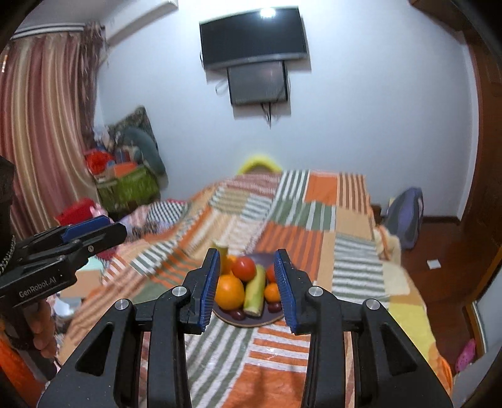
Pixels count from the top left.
A string stretched from the small orange at (270, 293) to the tomato at (243, 268) would measure 2.8 inches.
The width of the tomato at (243, 268) is 1.9 inches.
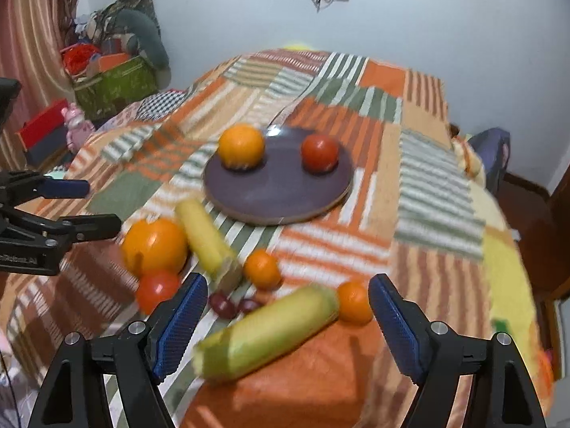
A string stretched from the pink toy at (80, 129) to the tomato at (319, 150) would measure 38.1 inches.
